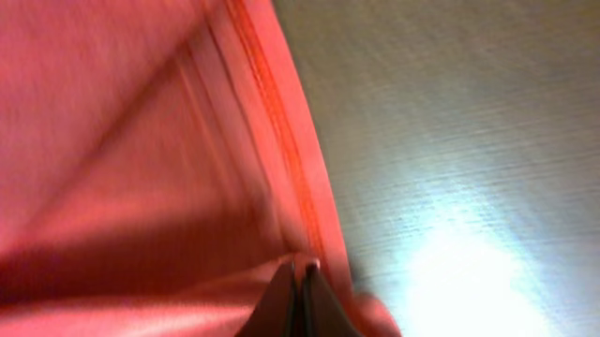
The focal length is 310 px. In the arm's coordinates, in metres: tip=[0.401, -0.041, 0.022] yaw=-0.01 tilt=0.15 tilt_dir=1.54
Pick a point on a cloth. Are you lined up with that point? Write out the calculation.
Cloth: at (165, 191)
Where the gripper would land: (297, 237)
Offset right in the image ~ -0.051 m
Offset up in the image ~ 0.018 m
Image right, in the arm's axes = (cos(yaw), sin(yaw)) = (cos(-0.01), sin(-0.01)) = (1.000, -0.010)
Image up, in the arm's axes = (-sin(yaw), cos(yaw)) = (0.010, 1.000)
Move = offset right * image right + offset up * image up = -0.051 * (1.000, -0.010) + 0.018 * (0.010, 1.000) = (-0.051, 0.019) m
Goal = tip + move = (0.401, -0.041) + (-0.051, 0.019) = (0.350, -0.022) m
Length of the move = sqrt((-0.051)**2 + 0.019**2) = 0.054 m
Lined up (within 0.02 m)? 0.054 >= 0.02, so no
